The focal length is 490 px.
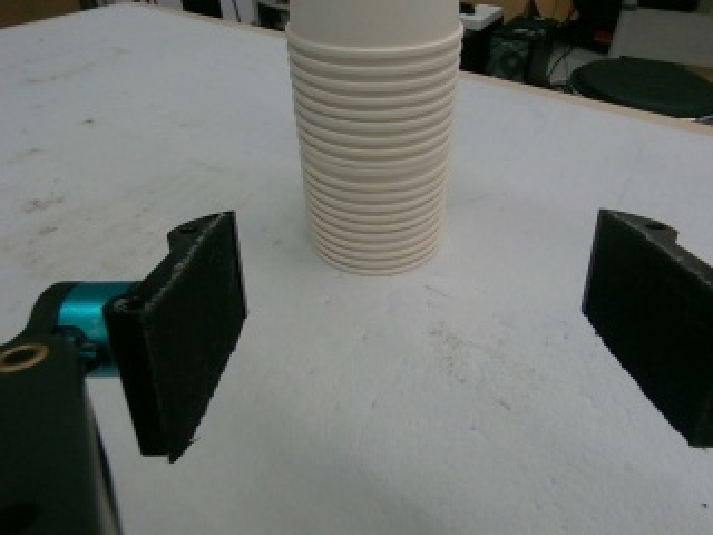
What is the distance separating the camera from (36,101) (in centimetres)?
40.8

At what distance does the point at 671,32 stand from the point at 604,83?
77.4 centimetres

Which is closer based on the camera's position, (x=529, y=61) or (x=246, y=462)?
(x=246, y=462)

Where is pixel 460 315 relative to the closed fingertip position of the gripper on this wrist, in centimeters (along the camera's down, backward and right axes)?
(1.5, -10.6, 3.3)

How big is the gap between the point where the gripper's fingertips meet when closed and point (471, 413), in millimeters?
88

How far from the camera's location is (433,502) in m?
0.156

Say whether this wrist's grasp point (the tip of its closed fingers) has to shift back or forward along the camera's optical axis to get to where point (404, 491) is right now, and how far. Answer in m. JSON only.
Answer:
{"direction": "forward", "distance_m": 0.046}

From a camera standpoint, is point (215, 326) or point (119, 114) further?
point (119, 114)

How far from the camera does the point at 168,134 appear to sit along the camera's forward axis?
14.13 inches

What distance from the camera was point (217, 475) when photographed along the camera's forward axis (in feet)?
0.538

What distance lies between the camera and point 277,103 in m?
0.400

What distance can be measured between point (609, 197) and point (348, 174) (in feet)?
0.586

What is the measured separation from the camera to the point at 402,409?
7.14 inches

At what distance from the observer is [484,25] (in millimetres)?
1601

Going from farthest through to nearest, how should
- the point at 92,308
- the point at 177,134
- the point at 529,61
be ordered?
the point at 529,61, the point at 177,134, the point at 92,308

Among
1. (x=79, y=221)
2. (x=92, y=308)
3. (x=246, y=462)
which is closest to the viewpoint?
(x=92, y=308)

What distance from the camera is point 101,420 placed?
0.181 metres

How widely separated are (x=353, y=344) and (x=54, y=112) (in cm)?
33.8

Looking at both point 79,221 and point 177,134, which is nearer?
point 79,221

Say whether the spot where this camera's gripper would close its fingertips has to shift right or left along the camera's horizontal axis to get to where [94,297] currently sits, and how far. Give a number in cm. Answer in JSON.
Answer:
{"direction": "left", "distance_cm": 5.9}

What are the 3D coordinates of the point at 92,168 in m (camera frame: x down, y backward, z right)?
(-0.065, -0.322, -0.172)

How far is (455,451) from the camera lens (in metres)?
0.168

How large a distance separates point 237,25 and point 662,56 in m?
1.564

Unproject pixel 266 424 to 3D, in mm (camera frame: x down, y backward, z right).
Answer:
(57, -178, -33)

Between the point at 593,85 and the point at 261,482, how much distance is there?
109.4cm

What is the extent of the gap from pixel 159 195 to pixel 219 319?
22.3 cm

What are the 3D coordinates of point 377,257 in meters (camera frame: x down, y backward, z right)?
(-0.005, -0.231, 0.010)
